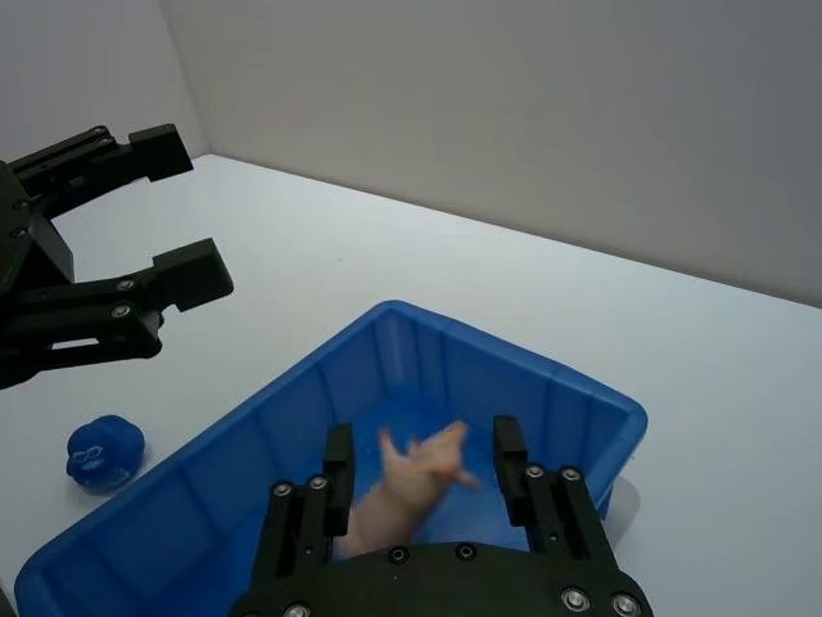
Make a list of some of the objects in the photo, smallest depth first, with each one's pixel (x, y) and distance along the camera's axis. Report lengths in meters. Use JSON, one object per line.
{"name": "blue plastic bin", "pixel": [181, 540], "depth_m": 0.266}
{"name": "blue rubber duck", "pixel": [104, 453], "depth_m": 0.315}

